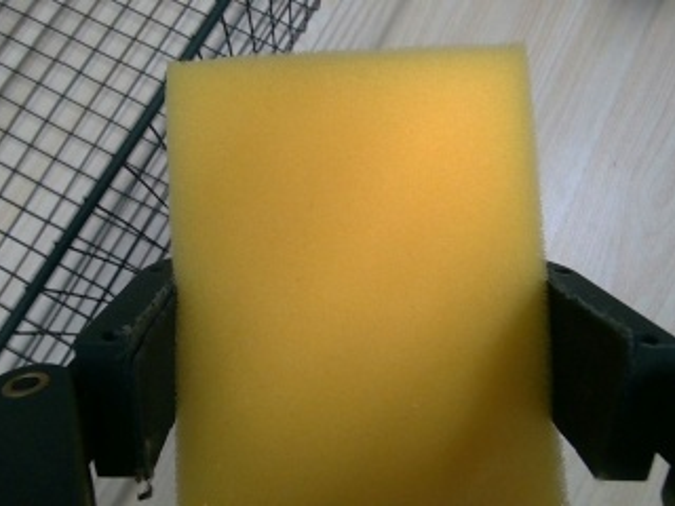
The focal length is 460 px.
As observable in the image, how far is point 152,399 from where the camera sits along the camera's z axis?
0.070m

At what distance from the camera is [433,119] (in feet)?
0.267

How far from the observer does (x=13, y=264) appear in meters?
0.184

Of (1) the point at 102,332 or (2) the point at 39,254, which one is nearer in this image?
(1) the point at 102,332

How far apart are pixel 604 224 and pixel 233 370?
19.0 cm

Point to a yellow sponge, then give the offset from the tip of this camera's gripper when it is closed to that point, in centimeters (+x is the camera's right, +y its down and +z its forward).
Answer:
[355,275], offset (-0.1, -0.3, -3.4)

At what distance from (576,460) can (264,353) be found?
167 mm

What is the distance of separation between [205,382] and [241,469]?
0.016 m

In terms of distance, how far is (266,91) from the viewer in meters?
0.079

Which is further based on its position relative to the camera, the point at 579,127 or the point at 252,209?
the point at 579,127

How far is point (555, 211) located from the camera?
0.207m

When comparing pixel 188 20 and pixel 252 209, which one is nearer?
pixel 252 209

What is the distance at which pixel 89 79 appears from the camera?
20.1 centimetres

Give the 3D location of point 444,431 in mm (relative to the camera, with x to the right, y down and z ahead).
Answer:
(18, 31, 80)

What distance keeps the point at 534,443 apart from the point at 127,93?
0.205 m

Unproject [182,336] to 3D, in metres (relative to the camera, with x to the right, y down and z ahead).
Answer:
(-0.027, 0.015, 0.079)

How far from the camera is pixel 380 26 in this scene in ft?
0.714

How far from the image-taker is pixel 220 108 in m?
0.079
